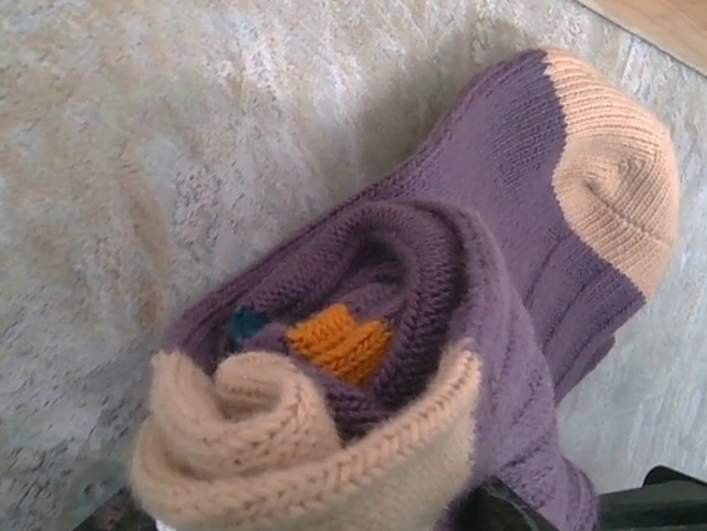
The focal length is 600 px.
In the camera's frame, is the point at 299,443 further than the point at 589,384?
No

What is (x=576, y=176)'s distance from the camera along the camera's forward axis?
14.7cm

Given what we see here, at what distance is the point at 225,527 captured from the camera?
0.061 m

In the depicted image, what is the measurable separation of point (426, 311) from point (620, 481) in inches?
6.99

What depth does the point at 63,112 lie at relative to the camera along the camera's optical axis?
8.3cm

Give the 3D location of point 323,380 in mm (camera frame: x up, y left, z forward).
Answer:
(-15, 4, 76)

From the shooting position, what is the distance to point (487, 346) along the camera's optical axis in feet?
0.271

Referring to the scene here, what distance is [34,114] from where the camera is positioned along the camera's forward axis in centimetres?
8.0

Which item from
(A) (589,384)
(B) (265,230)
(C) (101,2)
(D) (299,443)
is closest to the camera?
(D) (299,443)

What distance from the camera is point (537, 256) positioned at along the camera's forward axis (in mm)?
146

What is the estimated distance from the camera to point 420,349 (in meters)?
0.081

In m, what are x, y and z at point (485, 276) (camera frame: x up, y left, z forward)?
(-0.002, -0.019, 0.087)

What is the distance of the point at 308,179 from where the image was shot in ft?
0.374

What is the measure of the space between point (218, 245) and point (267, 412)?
0.132 feet

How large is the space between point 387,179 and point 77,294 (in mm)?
61

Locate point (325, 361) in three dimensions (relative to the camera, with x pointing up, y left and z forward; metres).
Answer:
(-0.013, 0.004, 0.081)

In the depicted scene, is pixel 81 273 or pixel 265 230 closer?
pixel 81 273

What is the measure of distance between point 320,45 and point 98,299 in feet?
0.204

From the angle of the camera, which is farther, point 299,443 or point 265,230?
point 265,230

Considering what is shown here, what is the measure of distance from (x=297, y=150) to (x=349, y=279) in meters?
0.030

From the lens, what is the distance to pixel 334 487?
0.208 feet

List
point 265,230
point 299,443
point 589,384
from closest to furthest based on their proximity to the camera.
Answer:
point 299,443
point 265,230
point 589,384
